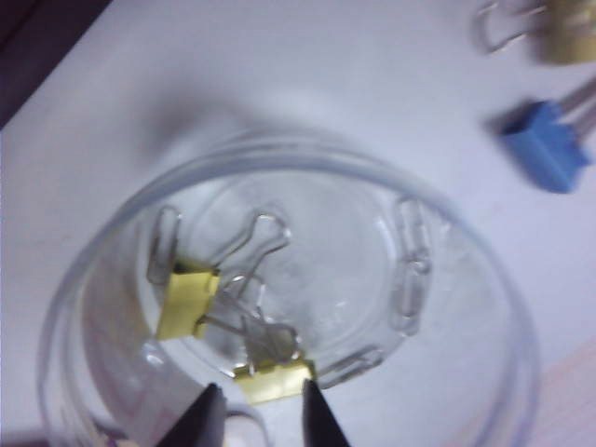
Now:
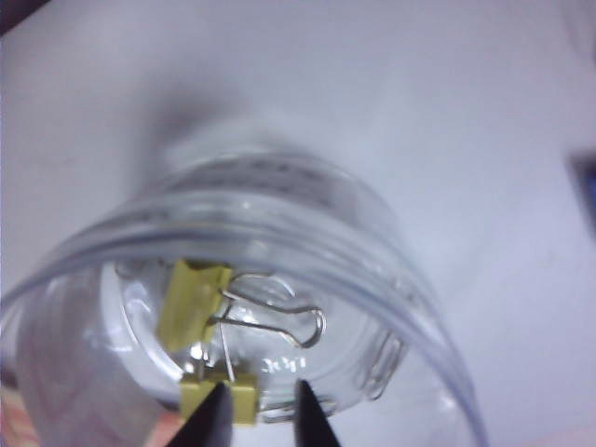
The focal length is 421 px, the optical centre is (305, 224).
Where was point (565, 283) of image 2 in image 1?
[512, 227]
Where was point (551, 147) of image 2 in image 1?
[461, 118]
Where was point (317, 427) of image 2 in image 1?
on the gripper
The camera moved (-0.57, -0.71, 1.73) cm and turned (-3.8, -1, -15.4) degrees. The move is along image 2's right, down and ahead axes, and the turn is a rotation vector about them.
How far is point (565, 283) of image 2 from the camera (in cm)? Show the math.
Match in image 1: (512, 227)
Lens distortion: small
With the camera's turn undone = (512, 227) rotated by (3.8, 1, 15.4) degrees = (516, 256)
Disparity in x = 516 - 565 = -49 px
Pixels from centre = 516 - 305 = 211 px
Depth = (focal length · move right - pixels from centre · move ahead) / disparity = (421 · (-0.57) - 211 · 1.73) / (-49) = (-239.97 - 365.03) / (-49) = -605 / (-49) = 12.3 cm
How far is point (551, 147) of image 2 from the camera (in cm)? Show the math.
Match in image 1: (461, 118)
Lens distortion: small
With the camera's turn undone = (461, 118) rotated by (3.8, 1, 15.4) degrees = (499, 135)
Disparity in x = 499 - 551 = -52 px
Pixels from centre = 499 - 305 = 194 px
Depth = (focal length · move right - pixels from centre · move ahead) / disparity = (421 · (-0.57) - 194 · 1.73) / (-52) = (-239.97 - 335.62) / (-52) = -575.59 / (-52) = 11.1 cm
